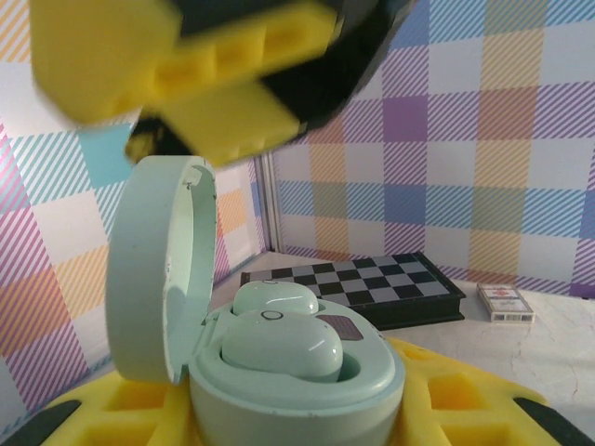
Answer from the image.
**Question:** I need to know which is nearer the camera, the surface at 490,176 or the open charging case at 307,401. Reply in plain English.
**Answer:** The open charging case at 307,401, by the look of it.

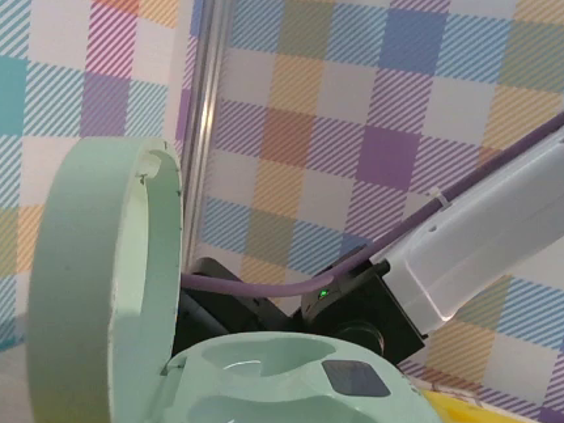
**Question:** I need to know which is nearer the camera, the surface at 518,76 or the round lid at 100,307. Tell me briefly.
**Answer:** The round lid at 100,307, by the look of it.

